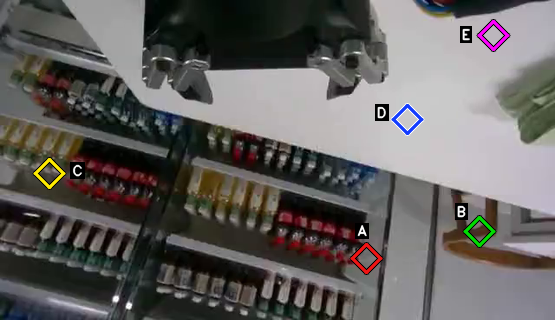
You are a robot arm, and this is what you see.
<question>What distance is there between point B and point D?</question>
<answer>around 1.16 meters</answer>
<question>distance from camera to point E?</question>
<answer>around 0.27 meters</answer>
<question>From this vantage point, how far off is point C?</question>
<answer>around 1.39 meters</answer>
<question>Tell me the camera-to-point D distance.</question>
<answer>around 0.43 meters</answer>
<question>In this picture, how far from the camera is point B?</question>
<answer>around 1.26 meters</answer>
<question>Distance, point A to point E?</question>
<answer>around 1.78 meters</answer>
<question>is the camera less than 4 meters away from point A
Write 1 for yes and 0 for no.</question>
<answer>1</answer>
